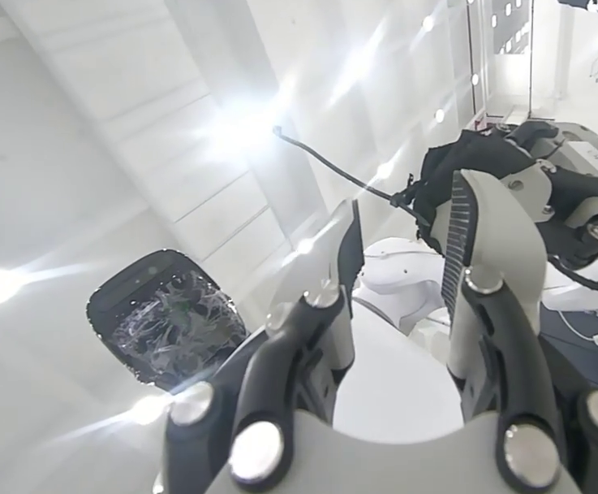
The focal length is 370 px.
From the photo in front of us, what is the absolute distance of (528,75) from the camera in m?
6.188

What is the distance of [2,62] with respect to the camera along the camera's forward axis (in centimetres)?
415.5

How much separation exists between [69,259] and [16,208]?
745 mm

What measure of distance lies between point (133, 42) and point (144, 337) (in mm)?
4747

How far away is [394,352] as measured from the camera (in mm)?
408

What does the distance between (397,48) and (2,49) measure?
4.983 m

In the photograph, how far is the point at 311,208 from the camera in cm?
640.3

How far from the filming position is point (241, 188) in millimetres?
5778

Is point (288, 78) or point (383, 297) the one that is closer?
point (383, 297)

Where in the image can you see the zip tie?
[327,162]

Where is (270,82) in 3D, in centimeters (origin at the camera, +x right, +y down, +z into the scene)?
(-37.4, -235.2, 516.0)

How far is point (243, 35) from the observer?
474.0cm

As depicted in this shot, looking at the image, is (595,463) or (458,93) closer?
(595,463)

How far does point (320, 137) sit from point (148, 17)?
102.16 inches

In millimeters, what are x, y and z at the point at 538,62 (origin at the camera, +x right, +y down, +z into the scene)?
(4762, -3718, 5893)

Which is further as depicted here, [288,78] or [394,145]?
[394,145]

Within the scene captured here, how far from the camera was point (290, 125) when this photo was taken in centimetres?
547.7

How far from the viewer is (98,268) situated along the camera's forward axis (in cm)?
527.4
